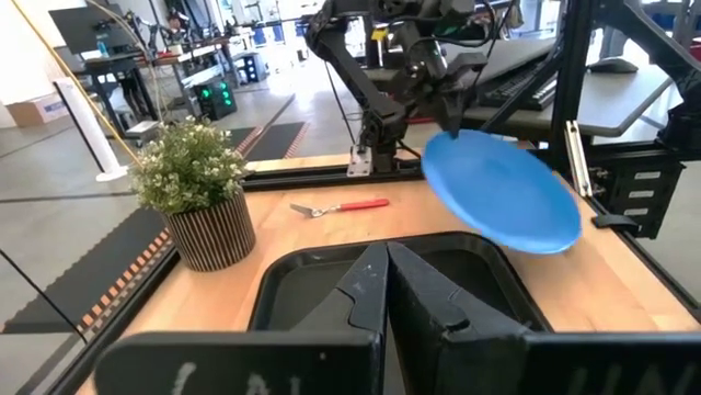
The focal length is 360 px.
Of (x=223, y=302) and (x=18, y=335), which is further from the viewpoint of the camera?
(x=18, y=335)

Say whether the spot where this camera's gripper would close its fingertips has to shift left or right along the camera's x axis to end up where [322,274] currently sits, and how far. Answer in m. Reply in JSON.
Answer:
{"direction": "left", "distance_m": 0.058}

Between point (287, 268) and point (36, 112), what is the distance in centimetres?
623.8

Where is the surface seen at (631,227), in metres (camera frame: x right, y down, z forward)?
(0.435, 0.042, 0.548)

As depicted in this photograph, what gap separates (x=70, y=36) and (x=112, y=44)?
13.98 inches

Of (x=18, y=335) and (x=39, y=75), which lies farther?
(x=39, y=75)

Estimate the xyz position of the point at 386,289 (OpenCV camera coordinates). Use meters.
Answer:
(0.007, 0.019, 0.077)

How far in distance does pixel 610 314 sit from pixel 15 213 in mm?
4012

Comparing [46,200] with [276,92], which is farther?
[276,92]

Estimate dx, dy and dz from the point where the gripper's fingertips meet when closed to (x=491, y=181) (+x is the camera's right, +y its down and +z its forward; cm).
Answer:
(19.8, -4.8, 42.4)

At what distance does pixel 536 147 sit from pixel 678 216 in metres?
1.578

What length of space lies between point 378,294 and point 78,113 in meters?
3.962

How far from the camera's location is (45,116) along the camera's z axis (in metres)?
4.942

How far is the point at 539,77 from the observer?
663 millimetres

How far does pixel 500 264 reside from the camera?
511 mm

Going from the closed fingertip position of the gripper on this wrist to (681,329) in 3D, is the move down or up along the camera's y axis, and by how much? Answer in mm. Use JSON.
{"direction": "down", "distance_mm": 125}

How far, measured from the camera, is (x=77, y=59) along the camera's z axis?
12.645 feet

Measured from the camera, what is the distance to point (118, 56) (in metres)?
3.860

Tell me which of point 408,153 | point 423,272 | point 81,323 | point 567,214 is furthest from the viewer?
point 81,323

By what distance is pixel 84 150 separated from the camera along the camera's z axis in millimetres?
4141

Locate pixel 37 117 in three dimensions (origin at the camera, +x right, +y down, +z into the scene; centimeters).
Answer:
(-441.6, -116.1, 490.2)

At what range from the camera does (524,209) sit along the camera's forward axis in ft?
1.645

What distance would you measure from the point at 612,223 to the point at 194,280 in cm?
68.0

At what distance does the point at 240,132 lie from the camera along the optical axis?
397.5 centimetres

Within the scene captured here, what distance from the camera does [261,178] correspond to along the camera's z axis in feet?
2.832

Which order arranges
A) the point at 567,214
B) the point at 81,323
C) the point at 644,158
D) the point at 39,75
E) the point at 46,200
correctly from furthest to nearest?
the point at 39,75, the point at 46,200, the point at 81,323, the point at 644,158, the point at 567,214

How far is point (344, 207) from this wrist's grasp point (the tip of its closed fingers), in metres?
0.604
